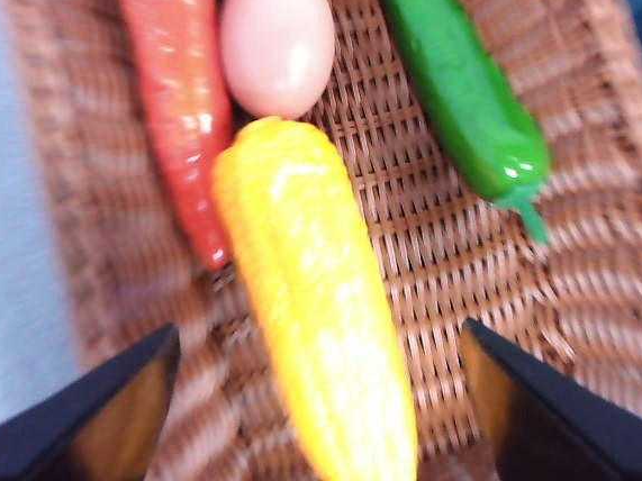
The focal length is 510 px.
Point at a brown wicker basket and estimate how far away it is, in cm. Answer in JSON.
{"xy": [585, 300], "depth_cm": 20.0}
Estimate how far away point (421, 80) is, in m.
0.208
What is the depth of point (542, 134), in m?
0.202
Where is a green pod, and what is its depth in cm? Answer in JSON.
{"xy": [485, 127], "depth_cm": 19.0}
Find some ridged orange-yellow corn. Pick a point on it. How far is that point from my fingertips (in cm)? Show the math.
Where the fingertips would meet: pixel (326, 334), depth ~ 12.3 cm
Ridged orange-yellow corn: pixel (305, 259), depth ~ 16.5 cm
Forward = object depth - fingertip depth = 16.5 - 12.3 = 4.2 cm
Right of the fingertips ~ -0.6 cm
Down from the fingertips ~ -1.4 cm
Total distance = sqrt(forward**2 + right**2 + down**2) = sqrt(4.2**2 + (-0.6)**2 + (-1.4)**2) = 4.5 cm
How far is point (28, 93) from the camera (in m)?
0.160
